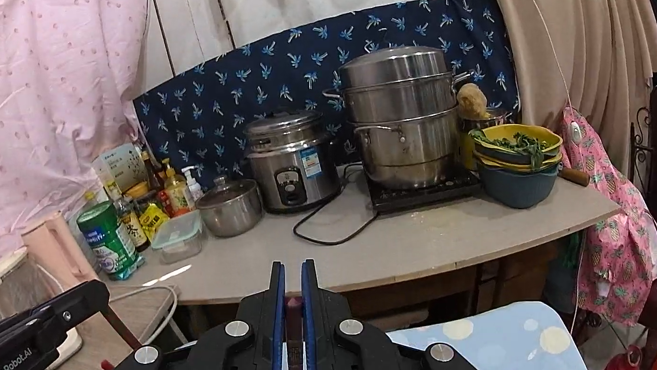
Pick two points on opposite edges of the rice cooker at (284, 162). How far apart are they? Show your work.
Actual span ≈ 23.1 cm
Edges: (252, 174), (330, 147)
Apparent span = sqrt((330 - 252)^2 + (174 - 147)^2) = 83 px
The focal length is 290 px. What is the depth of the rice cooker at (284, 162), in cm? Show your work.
Distance = focal length * actual span / apparent span = 290 * 23.1 / 83 = 80.7 cm
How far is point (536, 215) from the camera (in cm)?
47.1
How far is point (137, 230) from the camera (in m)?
0.853
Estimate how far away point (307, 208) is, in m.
0.811
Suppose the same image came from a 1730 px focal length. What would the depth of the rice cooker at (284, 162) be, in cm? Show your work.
Distance = focal length * actual span / apparent span = 1730 * 23.1 / 83 = 481.5 cm
